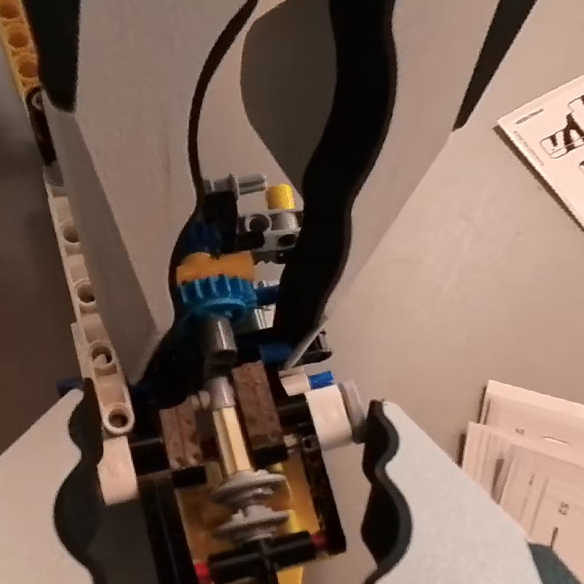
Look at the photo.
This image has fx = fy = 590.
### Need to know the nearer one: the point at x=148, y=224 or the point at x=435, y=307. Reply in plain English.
Looks like the point at x=148, y=224.

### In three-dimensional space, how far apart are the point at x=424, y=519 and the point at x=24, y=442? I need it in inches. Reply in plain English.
Just about 2.8 inches.

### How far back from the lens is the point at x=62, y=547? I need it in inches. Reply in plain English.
3.0 inches, roughly.

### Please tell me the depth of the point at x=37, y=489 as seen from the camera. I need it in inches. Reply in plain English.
About 3.5 inches from the camera.

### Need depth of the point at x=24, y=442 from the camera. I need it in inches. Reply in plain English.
Somewhere near 4.0 inches.

